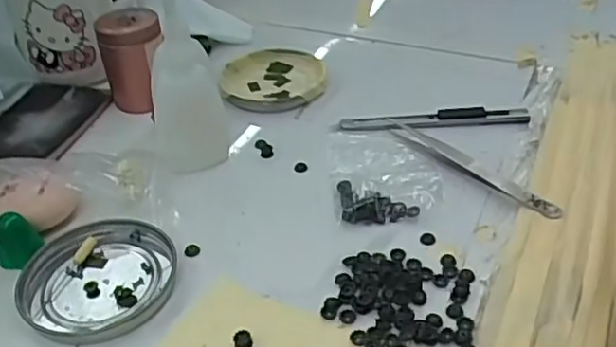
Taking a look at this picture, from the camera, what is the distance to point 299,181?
1.302 ft

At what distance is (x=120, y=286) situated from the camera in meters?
0.324

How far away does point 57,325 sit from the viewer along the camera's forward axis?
1.020 ft

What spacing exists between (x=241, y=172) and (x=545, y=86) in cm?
23.6

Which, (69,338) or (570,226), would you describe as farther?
(570,226)

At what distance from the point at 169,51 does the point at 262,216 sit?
4.44 inches

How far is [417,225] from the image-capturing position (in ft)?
1.164

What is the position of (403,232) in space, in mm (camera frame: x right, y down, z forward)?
(53, 33, 353)

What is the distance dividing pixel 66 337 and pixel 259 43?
33.0 centimetres

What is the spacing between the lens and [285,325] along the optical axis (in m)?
0.308

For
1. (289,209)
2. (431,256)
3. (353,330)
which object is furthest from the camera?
(289,209)

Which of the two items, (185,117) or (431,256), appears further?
(185,117)

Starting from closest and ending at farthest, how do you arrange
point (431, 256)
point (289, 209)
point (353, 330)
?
point (353, 330)
point (431, 256)
point (289, 209)

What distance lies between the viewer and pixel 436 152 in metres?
0.398

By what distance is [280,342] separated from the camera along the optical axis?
300 millimetres

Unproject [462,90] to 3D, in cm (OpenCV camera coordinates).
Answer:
(12.5, -6.7, 51.0)

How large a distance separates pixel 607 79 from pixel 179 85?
0.305 metres

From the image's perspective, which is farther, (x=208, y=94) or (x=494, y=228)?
(x=208, y=94)

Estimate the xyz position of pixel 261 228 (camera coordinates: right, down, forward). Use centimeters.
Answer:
(-2.7, 3.2, 36.7)

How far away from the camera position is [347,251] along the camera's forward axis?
0.343 metres

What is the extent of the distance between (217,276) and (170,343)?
1.92 inches

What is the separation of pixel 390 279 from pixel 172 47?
18.6cm

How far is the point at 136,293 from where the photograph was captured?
328 millimetres
